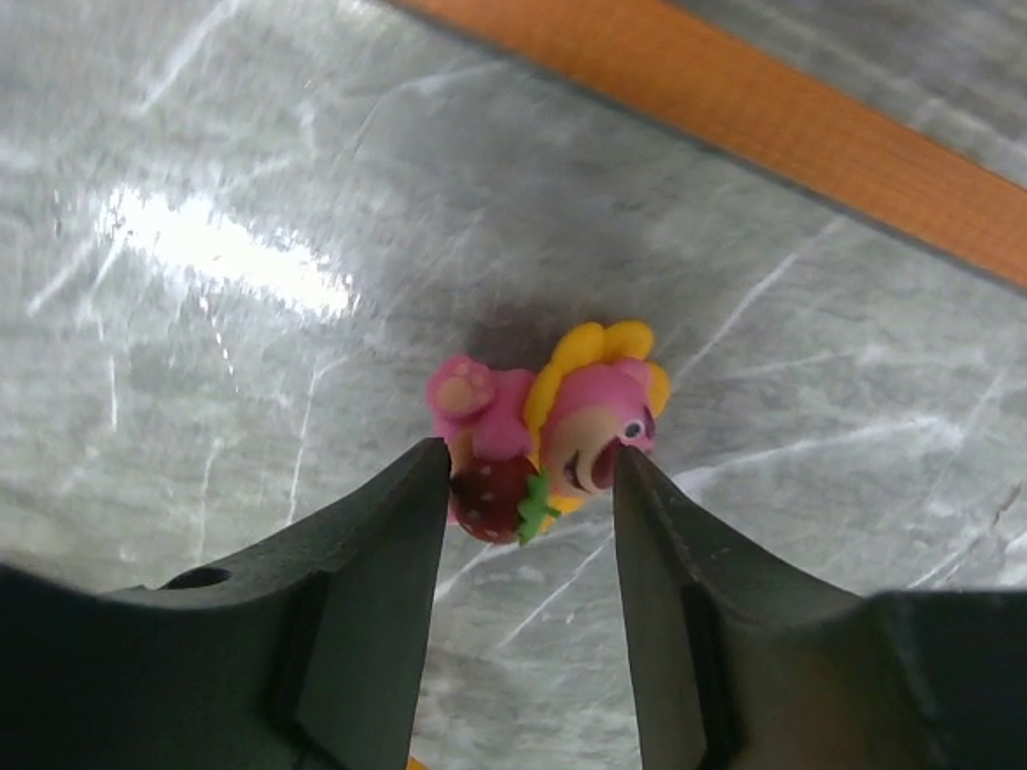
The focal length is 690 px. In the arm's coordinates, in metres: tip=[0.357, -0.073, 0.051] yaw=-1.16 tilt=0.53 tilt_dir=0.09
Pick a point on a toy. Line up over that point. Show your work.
Toy: pixel (534, 440)
Where the gripper would land: (528, 449)
Gap right in the image ≈ 0.002 m
Gap up in the image ≈ 0.000 m
Image right, in the arm's axes = (cos(yaw), sin(yaw)) = (cos(-1.16), sin(-1.16)) = (0.399, -0.917)
Image up, in the arm's axes = (-sin(yaw), cos(yaw)) = (0.917, 0.399)
Move = gap right × image right + gap up × image up = 0.002 × (0.399, -0.917) + 0.000 × (0.917, 0.399) = (0.001, -0.002) m
Goal = tip + move = (0.357, -0.073) + (0.001, -0.002) = (0.358, -0.075) m
Length of the move = √(0.001² + (-0.002)²) = 0.002 m
Already lined up (within 0.02 m)? 0.002 < 0.02, so yes
